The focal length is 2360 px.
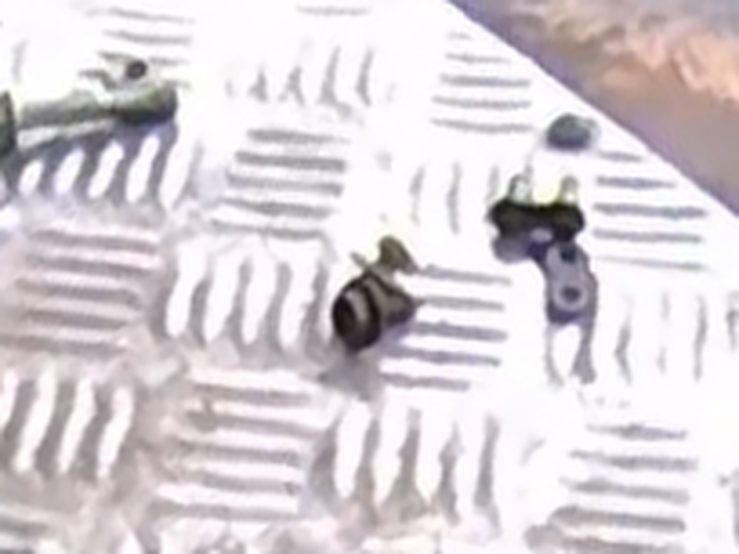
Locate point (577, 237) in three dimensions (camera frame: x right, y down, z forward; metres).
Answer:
(0.049, -0.009, 0.551)

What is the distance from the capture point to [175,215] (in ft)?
1.85

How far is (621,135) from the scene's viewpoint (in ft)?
1.89

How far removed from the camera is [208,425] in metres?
0.51

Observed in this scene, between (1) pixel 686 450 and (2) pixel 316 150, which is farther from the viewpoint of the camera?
(2) pixel 316 150

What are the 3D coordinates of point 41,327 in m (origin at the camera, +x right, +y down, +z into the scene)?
(-0.072, 0.011, 0.533)

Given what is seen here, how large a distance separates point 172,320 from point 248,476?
2.05 inches

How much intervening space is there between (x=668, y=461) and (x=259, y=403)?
90 millimetres

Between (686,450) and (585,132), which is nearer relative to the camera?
(686,450)

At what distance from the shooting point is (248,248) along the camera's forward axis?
554 millimetres

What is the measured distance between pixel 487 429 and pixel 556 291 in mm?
42

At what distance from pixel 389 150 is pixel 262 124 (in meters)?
0.03

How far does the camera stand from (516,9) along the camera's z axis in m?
0.62

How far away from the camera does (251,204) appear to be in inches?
22.25

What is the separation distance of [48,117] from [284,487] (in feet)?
0.43

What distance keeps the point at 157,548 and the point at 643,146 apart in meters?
0.17

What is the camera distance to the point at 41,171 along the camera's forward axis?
572 millimetres

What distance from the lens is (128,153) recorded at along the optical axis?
57.8 cm

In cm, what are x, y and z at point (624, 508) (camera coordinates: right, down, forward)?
(5.4, 4.9, 49.5)

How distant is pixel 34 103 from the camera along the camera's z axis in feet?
1.91
